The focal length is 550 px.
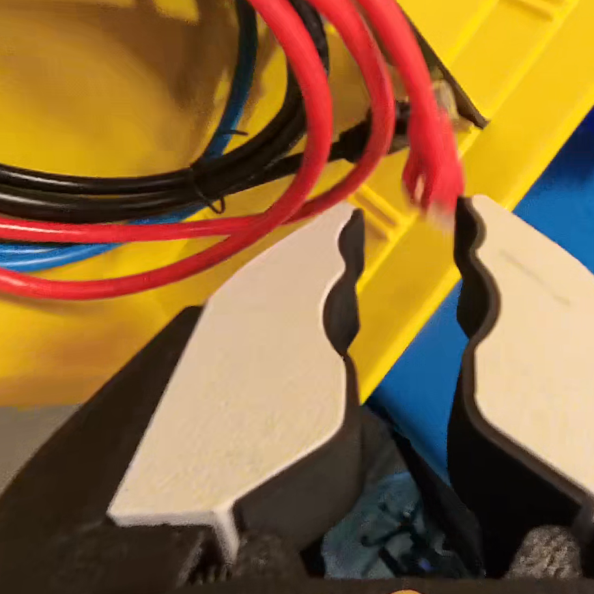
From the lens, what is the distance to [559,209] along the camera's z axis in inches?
19.30

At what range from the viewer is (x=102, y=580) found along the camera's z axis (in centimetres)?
6.6

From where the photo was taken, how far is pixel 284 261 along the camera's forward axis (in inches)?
4.26

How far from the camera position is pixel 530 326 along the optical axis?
0.084 m

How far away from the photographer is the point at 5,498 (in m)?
0.077

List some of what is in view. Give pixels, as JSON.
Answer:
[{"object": "black cord", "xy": [59, 179]}]

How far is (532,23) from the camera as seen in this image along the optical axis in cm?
16.5

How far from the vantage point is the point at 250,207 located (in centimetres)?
21.4
